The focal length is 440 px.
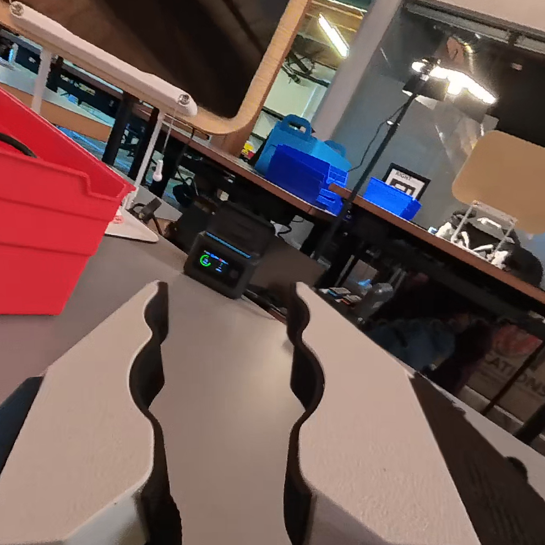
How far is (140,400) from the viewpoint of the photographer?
0.091 metres

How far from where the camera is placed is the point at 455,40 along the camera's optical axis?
4001 mm

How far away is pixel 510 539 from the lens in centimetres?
6.3

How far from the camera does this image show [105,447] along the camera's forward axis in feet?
0.236

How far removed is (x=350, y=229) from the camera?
6.048 ft

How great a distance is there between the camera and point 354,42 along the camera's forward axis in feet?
13.610

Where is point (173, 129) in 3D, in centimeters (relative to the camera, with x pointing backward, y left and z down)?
(-218.4, 49.1, -66.2)

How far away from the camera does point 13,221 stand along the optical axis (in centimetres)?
22.6

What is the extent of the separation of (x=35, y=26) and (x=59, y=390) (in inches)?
20.44

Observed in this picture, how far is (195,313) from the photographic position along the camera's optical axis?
41.9 cm

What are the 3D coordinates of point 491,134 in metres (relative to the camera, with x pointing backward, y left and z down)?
(-1.605, -0.700, -0.431)

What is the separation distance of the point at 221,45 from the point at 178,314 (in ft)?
1.056

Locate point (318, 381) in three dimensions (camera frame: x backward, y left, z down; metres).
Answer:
(-0.093, -0.009, 0.024)

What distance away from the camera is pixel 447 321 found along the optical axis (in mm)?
1869
